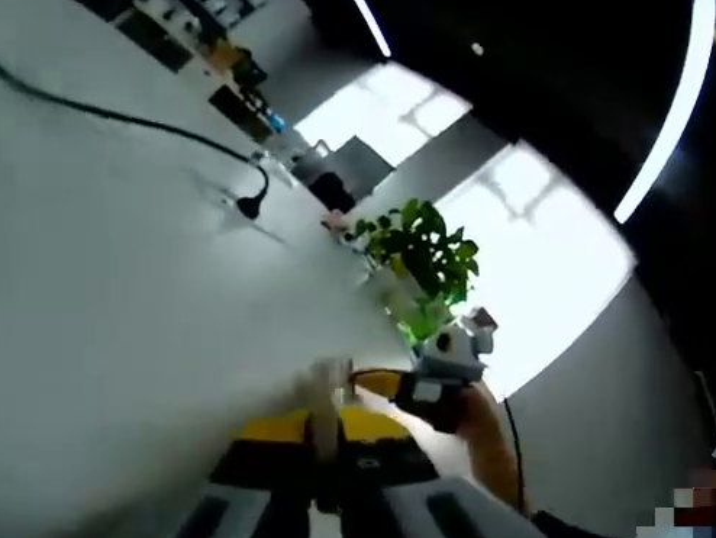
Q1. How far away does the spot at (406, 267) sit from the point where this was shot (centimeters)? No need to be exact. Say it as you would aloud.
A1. Ninety-five centimetres.

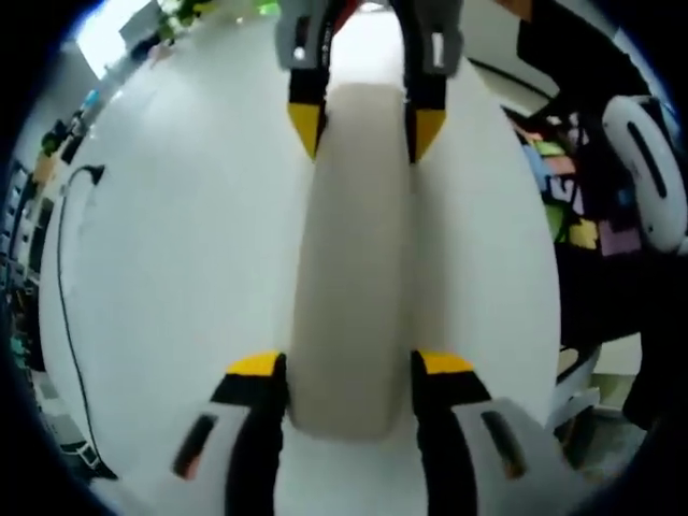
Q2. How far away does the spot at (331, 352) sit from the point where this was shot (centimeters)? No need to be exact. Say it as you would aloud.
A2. Nine centimetres.

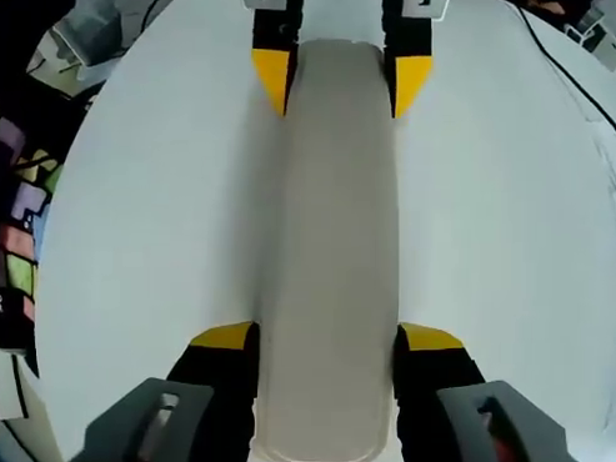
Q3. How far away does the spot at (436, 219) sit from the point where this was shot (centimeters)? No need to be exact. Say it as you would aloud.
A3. Fourteen centimetres.

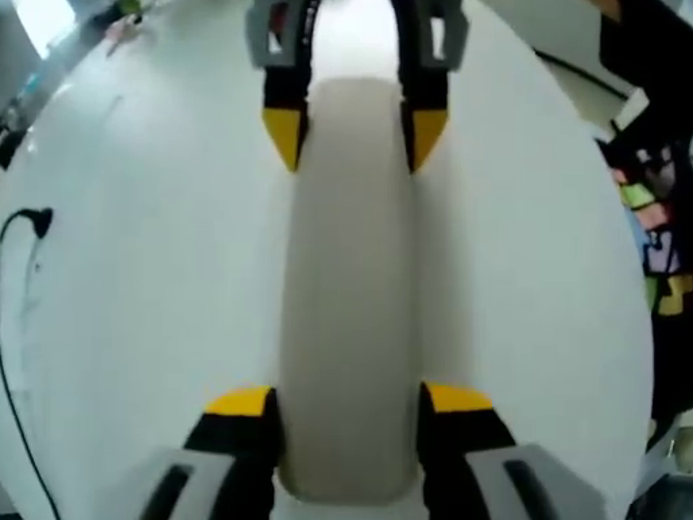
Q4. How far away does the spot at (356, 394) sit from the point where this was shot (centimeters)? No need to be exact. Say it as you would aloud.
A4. Nine centimetres.

